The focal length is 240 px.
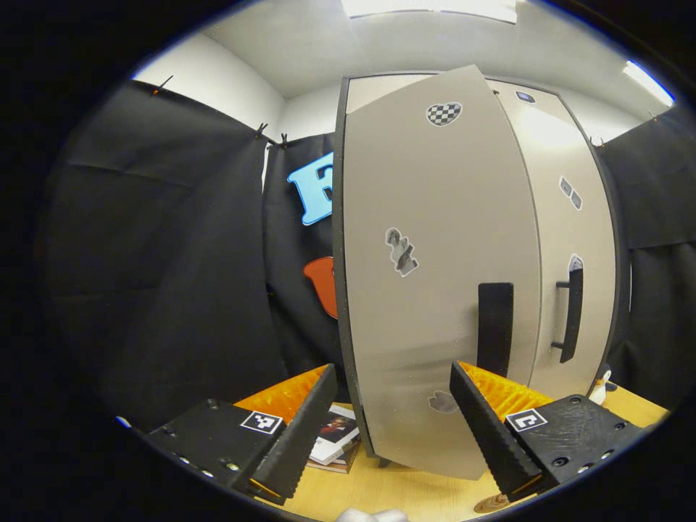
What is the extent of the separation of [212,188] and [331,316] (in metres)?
0.72

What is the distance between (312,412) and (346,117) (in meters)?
0.45

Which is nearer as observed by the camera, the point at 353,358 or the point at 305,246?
the point at 353,358

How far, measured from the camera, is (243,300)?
31.07 inches

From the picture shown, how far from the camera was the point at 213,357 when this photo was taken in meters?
0.62

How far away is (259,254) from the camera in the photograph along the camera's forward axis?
0.89m

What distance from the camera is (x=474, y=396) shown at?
0.09 m

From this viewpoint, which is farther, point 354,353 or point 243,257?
point 243,257

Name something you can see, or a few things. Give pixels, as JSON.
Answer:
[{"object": "black handle", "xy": [495, 326]}]

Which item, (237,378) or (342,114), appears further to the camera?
(237,378)

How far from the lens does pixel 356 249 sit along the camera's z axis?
0.32 m

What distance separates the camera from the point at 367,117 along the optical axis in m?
0.31

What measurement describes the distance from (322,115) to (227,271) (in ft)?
4.37

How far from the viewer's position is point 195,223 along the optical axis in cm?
63.6

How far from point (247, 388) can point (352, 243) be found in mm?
784

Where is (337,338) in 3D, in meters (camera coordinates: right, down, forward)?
(-0.053, 0.357, 0.905)

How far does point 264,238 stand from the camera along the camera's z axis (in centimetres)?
93.6

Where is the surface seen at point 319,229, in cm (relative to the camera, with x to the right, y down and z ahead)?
(-11.7, -14.1, 91.3)
